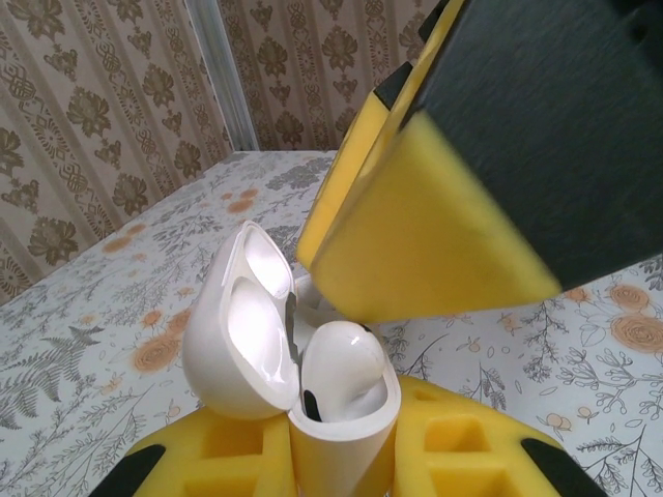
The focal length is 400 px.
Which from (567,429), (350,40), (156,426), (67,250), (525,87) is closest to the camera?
(525,87)

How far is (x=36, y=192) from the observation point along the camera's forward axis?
547mm

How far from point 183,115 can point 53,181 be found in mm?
270

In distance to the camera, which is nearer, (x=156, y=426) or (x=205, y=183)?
(x=156, y=426)

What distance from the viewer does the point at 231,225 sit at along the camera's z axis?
1.823ft

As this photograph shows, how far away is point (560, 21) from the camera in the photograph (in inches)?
2.11

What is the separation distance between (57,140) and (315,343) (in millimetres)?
648

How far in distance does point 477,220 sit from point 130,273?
52.2 cm

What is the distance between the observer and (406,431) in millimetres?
65

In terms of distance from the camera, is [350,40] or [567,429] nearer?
[567,429]

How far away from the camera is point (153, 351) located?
0.373 m

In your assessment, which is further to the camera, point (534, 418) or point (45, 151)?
point (45, 151)

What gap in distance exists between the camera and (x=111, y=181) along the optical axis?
64.0cm

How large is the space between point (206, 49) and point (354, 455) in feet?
2.812

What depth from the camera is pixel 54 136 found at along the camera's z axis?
1.837 feet

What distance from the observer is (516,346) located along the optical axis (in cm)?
30.7

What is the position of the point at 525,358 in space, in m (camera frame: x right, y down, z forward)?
(0.141, 0.081, 0.296)

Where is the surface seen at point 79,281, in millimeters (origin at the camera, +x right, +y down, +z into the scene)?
(-324, 41, 507)

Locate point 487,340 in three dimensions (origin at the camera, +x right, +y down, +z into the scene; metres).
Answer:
(0.120, 0.072, 0.317)

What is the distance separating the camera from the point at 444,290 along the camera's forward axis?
6.8 centimetres

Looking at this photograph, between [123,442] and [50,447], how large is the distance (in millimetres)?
61

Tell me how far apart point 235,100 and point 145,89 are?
19.0 centimetres

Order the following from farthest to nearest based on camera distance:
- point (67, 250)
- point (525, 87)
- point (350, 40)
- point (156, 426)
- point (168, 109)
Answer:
1. point (168, 109)
2. point (350, 40)
3. point (67, 250)
4. point (156, 426)
5. point (525, 87)
